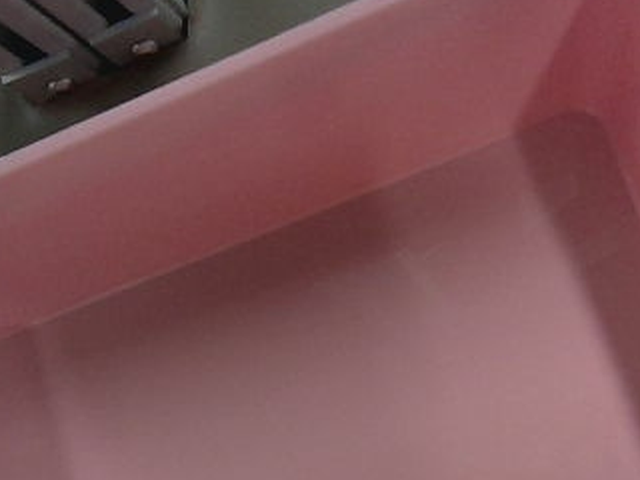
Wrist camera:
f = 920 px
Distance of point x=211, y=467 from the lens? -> 30.5 centimetres
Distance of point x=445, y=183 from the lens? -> 30.2 centimetres
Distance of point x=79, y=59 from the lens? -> 32.3 centimetres
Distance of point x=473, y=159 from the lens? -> 30.1 centimetres
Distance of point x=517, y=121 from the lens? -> 29.0 centimetres
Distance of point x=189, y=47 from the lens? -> 33.2 centimetres
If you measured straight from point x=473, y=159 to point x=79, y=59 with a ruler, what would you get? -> 13.7 centimetres
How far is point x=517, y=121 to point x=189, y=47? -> 11.9 centimetres
